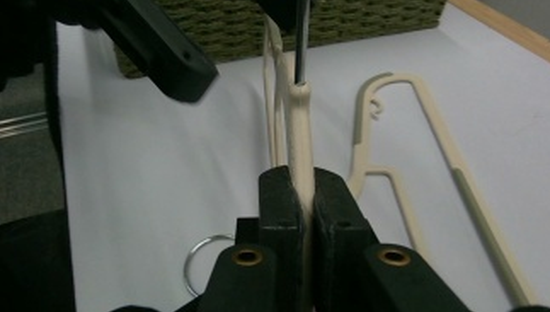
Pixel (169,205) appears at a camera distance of 252 mm.
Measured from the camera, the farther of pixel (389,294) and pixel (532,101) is pixel (532,101).
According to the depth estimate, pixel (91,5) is 121 mm from the camera.
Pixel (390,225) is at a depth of 251 mm.
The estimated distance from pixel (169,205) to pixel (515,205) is 248 mm.
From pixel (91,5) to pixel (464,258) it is 243 mm.
